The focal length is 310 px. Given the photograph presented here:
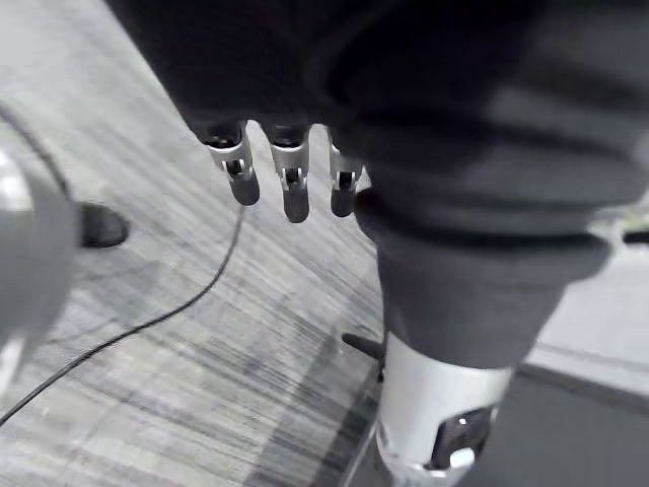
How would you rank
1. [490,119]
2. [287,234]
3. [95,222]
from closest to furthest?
[490,119] < [95,222] < [287,234]

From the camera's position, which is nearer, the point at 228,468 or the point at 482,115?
the point at 482,115

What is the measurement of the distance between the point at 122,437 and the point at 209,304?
25.4 cm

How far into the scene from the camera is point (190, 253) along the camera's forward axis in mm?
548

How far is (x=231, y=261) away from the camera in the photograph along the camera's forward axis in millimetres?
595

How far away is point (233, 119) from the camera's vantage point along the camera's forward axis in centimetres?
7.3

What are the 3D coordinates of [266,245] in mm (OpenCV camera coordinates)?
(-137, -18, 630)

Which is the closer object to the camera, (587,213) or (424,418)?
(587,213)

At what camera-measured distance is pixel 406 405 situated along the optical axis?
0.287 feet

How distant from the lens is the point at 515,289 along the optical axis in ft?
0.187

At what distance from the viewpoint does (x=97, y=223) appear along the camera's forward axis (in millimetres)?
476

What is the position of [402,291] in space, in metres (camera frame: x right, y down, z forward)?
(0.016, 0.008, 0.067)

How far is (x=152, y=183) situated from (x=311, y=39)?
55.6cm

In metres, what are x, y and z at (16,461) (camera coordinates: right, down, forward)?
(-0.472, 0.310, 0.438)

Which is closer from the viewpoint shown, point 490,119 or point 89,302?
point 490,119

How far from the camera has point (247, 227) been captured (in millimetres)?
614

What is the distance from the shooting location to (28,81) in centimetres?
42.4

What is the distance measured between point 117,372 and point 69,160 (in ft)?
1.129

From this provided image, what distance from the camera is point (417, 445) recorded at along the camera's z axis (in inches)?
3.78

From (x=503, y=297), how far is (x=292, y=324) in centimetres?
62.7

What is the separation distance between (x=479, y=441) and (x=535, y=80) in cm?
10.6

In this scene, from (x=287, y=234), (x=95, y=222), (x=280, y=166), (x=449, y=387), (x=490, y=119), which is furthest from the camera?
(x=287, y=234)

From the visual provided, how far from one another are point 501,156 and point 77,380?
0.647 meters
